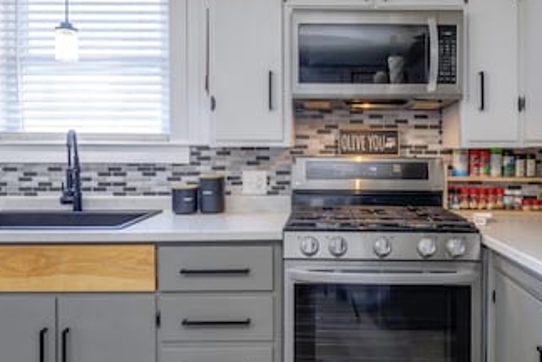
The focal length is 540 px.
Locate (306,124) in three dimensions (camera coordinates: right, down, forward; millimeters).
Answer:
(193, -293, 2778)

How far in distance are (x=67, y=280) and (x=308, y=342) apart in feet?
3.23

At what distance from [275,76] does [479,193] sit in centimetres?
117

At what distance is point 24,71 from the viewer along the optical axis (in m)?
2.92

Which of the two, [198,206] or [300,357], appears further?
[198,206]

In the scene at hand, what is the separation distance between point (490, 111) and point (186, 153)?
1.53m

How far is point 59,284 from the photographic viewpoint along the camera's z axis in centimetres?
226

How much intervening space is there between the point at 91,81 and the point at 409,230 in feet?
6.02

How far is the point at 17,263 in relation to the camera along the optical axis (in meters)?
2.26

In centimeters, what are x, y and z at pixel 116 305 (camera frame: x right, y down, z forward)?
(-61, 49, 225)

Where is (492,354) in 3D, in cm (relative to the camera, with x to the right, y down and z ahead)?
(86, 66, 204)

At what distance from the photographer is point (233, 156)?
2842mm

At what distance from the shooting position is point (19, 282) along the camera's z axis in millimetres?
2262

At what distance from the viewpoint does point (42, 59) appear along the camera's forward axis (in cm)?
290

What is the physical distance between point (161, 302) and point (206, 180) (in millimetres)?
688

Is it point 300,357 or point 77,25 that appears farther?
point 77,25

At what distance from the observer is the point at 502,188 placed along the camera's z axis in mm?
2641

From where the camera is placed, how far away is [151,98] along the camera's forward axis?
289 centimetres

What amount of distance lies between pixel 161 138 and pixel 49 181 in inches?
24.4

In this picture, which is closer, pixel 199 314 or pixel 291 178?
pixel 199 314

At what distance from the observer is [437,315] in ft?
6.80
